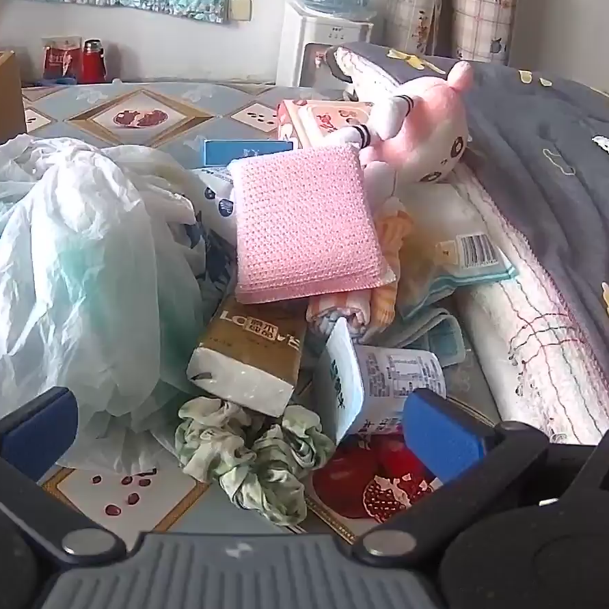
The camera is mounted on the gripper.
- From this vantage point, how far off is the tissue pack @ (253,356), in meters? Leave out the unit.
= 0.272
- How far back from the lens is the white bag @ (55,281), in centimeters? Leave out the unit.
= 23.9
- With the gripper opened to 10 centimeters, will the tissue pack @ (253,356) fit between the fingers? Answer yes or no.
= Yes.
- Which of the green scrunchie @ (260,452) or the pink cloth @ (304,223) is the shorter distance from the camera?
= green scrunchie
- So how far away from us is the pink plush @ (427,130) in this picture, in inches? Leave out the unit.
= 14.1
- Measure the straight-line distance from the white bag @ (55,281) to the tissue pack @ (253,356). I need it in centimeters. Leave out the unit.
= 11.0
